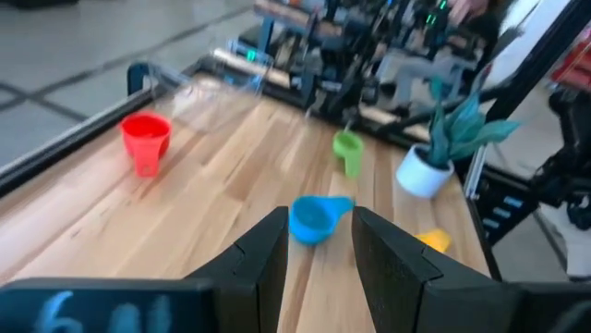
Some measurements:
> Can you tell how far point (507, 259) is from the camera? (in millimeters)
1926mm from the camera.
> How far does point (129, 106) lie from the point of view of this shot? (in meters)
That's 0.57m.
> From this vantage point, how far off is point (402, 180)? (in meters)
Close to 0.66m.
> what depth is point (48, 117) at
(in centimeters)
Roughly 168cm from the viewpoint.
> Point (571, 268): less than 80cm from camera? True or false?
False
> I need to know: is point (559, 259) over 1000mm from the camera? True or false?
True
